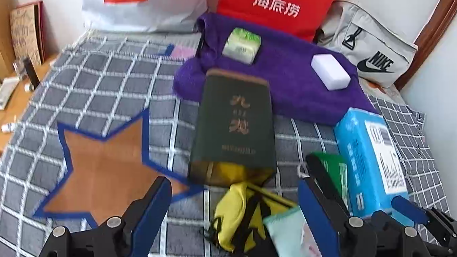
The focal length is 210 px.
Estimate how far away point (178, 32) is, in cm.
36.9
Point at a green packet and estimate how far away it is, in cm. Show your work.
Location: (241, 44)
Edges: (227, 39), (258, 52)
Size in pixels = sqrt((258 - 227)^2 + (52 - 39)^2) = 34 px
Physical size: about 5.9 cm
Distance from the camera = focal length * physical size / size in pixels = 210 * 5.9 / 34 = 36.4 cm
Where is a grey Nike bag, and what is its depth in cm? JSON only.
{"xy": [367, 50], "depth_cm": 41.5}
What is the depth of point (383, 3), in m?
0.431
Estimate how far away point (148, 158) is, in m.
0.216
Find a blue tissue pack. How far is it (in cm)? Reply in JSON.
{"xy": [372, 161], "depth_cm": 22.9}
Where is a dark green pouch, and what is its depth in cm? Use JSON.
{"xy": [235, 127], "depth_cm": 19.5}
